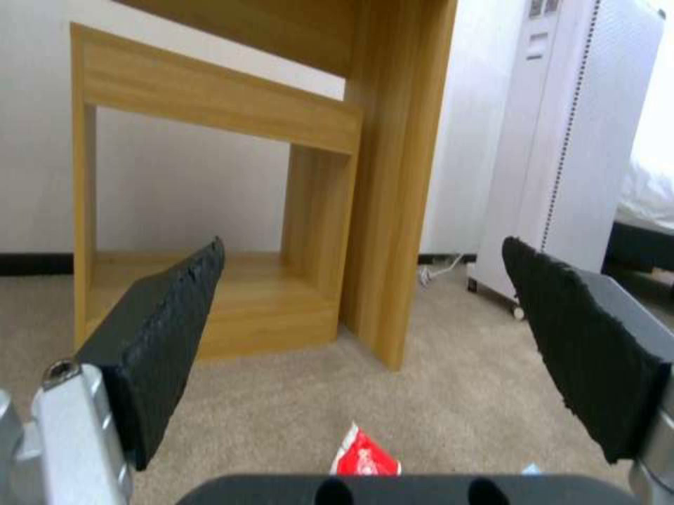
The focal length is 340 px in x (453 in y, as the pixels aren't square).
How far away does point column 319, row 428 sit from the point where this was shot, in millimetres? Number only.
629

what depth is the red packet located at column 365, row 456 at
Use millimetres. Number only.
522

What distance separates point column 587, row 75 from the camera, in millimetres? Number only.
1159

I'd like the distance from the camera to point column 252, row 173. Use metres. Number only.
1.194

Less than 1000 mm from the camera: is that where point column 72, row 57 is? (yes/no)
Yes.

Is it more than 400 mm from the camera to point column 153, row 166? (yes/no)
Yes.

